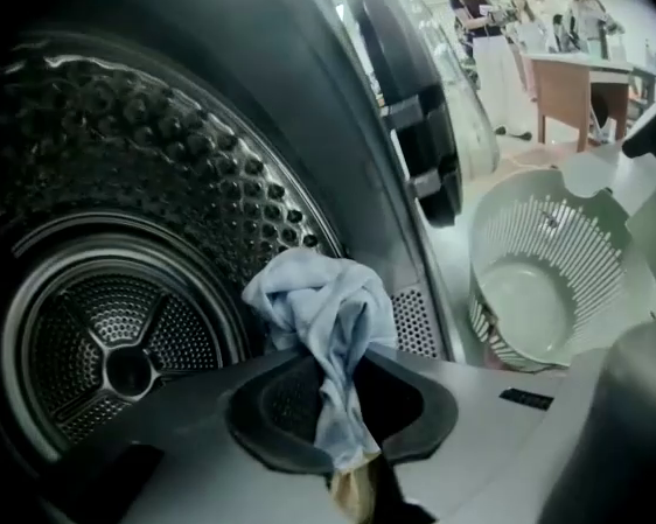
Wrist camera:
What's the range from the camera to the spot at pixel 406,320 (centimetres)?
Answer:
17.6 centimetres
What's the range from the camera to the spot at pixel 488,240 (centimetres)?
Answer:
31.2 centimetres
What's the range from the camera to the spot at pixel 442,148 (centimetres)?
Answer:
13.0 centimetres
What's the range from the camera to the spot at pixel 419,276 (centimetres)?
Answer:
17.1 centimetres
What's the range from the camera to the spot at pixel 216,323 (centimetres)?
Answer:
37.3 centimetres
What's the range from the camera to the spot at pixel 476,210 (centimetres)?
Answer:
23.6 centimetres
